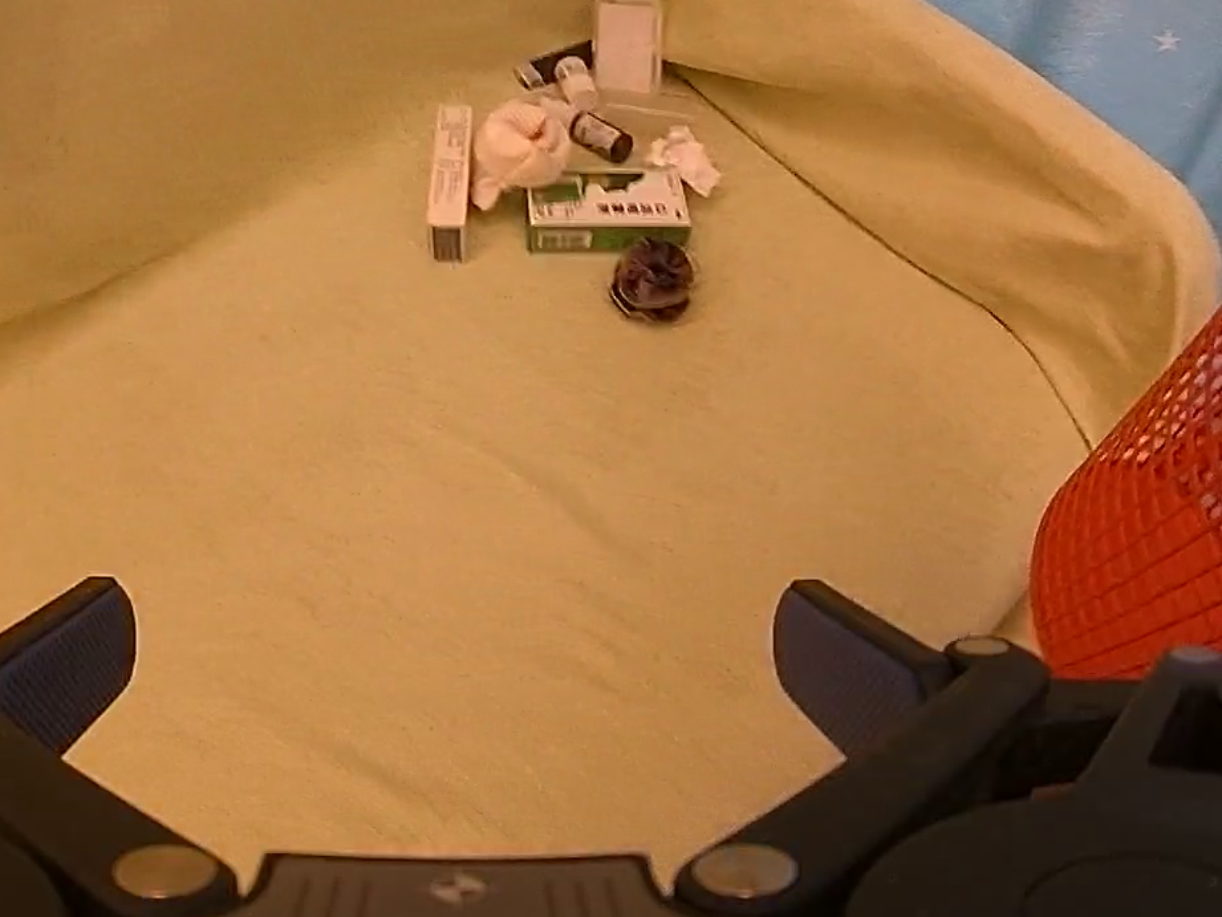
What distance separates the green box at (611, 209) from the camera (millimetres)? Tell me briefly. Measured from the camera, the green box at (611, 209) is 657 millimetres away.
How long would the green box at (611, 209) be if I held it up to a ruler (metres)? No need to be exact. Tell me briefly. The longest visible dimension of the green box at (611, 209) is 0.11 metres.
